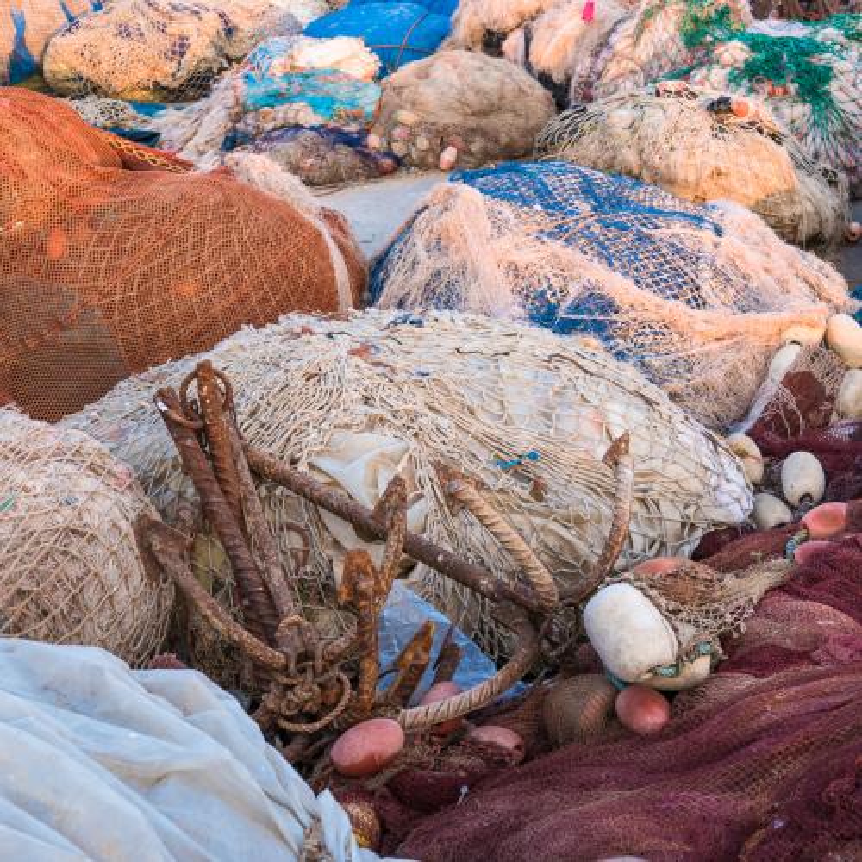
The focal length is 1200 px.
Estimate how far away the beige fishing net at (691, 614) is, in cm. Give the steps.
Endpoints: (610, 583), (788, 559)
Real span: about 35.0 cm
Apparent span = sqrt((788 - 610)^2 + (583 - 559)^2) = 180 px
Distance = focal length * real span / apparent span = 1200 * 35.0 / 180 = 233.3 cm
